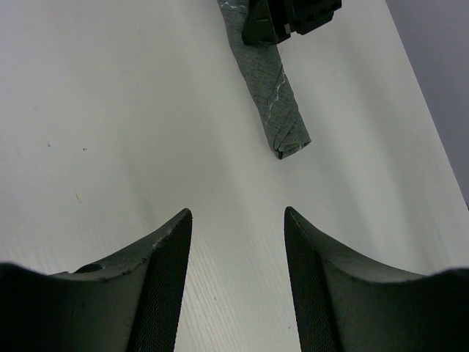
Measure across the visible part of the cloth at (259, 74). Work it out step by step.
Actual size: about 4.8 cm
Opposite edges: (245, 81), (282, 66)
Size in pixels = sqrt((282 - 245)^2 + (81 - 66)^2) = 40 px
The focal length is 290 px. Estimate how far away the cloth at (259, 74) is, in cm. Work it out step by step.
Depth = focal length * actual size / size in pixels = 290 * 4.8 / 40 = 34.8 cm
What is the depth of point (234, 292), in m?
0.305
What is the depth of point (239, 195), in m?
0.330
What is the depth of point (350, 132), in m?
0.425
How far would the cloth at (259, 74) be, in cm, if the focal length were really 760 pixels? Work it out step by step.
Depth = focal length * actual size / size in pixels = 760 * 4.8 / 40 = 91.2 cm
